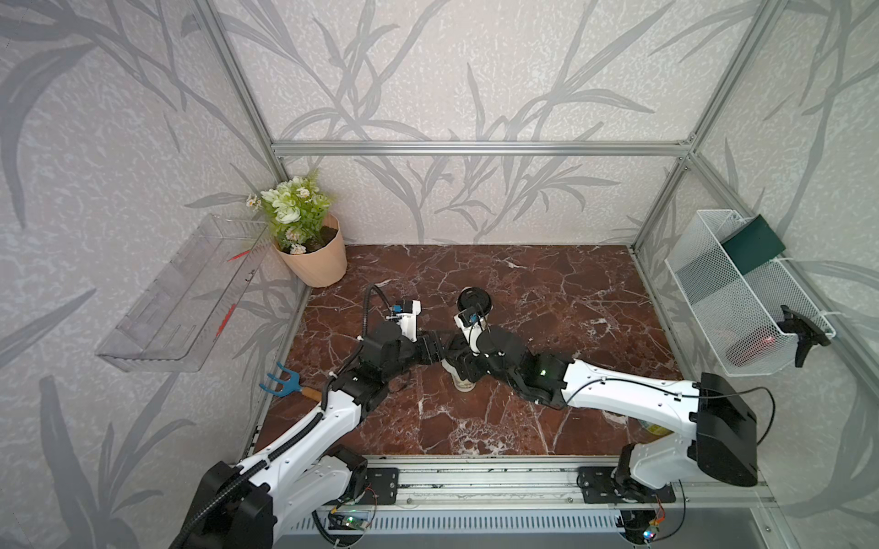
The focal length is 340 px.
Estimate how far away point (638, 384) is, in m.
0.488
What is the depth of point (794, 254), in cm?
69.0
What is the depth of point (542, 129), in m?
0.943
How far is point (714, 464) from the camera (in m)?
0.435
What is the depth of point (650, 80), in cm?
84.9
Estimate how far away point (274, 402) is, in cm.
88.0
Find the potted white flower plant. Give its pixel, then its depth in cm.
(310, 237), 105.7 cm
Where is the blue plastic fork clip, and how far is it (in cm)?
(291, 385), 90.2 cm
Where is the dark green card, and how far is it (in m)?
(754, 244), 0.739 m
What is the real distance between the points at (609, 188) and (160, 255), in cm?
116.9
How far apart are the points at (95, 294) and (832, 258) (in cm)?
126.4
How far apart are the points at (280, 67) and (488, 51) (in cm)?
50.1
